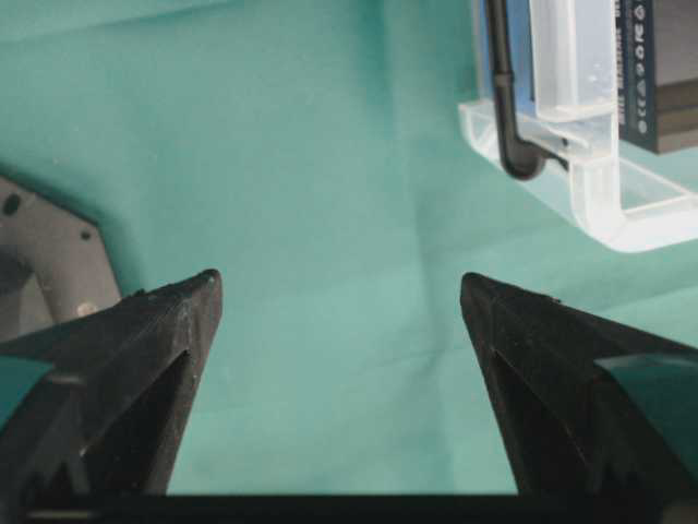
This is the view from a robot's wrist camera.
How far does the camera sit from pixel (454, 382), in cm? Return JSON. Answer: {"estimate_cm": 50.0}
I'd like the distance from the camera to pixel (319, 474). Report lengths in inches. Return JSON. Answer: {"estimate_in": 20.1}
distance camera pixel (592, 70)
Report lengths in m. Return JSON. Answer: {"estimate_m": 0.246}
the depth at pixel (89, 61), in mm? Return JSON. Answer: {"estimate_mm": 380}
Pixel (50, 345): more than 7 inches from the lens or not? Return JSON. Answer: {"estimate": false}
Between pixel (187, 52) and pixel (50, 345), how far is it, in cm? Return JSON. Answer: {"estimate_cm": 30.9}
